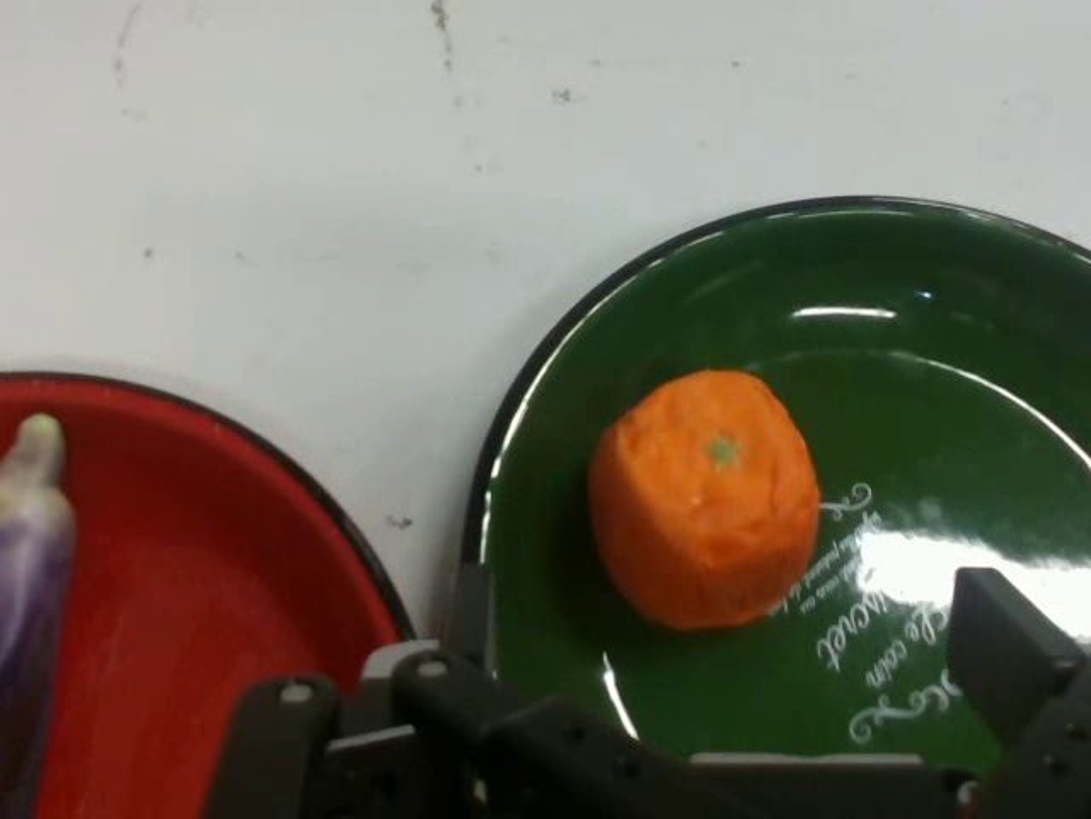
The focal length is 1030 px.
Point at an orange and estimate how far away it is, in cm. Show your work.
Pixel: (704, 499)
Edges: (670, 380), (738, 625)
Size in pixels = √((738 − 670)² + (625 − 380)²) = 254 px
Physical size ≈ 6.5 cm
Depth = focal length × physical size / size in pixels = 1030 × 6.5 / 254 = 26.4 cm
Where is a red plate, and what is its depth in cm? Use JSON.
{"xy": [188, 633], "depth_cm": 28.0}
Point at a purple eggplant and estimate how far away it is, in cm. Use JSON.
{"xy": [29, 545], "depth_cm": 26.2}
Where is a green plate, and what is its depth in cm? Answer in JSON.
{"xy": [563, 495], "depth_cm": 28.4}
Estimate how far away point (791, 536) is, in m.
0.245
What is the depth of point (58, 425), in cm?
27.7
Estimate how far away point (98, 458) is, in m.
0.282
